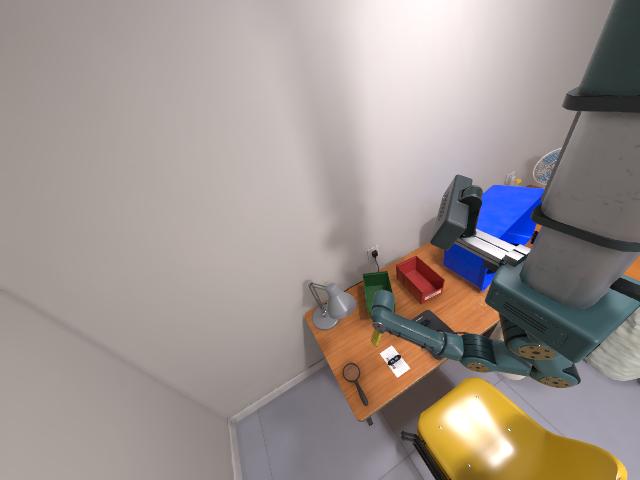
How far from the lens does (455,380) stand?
1.58m

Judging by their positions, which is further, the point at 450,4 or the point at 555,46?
the point at 555,46

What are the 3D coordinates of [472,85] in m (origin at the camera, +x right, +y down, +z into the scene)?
(0.776, -0.786, 1.145)

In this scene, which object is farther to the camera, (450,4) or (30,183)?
(450,4)

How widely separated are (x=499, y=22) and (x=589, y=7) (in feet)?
2.39

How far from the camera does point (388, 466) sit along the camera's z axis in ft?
4.39

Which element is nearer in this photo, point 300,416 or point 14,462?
point 14,462

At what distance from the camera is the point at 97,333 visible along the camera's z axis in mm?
928

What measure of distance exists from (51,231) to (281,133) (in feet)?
2.66

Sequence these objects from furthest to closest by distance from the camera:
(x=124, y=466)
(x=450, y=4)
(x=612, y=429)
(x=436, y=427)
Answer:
(x=612, y=429), (x=436, y=427), (x=450, y=4), (x=124, y=466)

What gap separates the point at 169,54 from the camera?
0.64m

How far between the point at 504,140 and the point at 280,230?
1.57m

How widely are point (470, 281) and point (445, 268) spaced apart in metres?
0.17

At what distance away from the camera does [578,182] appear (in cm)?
30.3

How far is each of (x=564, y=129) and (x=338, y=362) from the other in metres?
2.38

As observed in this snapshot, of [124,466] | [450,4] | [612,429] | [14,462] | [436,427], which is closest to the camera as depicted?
[14,462]

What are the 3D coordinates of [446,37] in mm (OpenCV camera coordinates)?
(541, -866, 963)

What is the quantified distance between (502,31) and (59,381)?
229.6cm

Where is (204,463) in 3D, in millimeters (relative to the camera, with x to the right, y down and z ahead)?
(-622, 1204, 1213)

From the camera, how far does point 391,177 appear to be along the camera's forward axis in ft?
3.96

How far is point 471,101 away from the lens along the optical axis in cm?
119.3

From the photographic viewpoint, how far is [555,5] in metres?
1.13

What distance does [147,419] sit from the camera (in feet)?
3.31
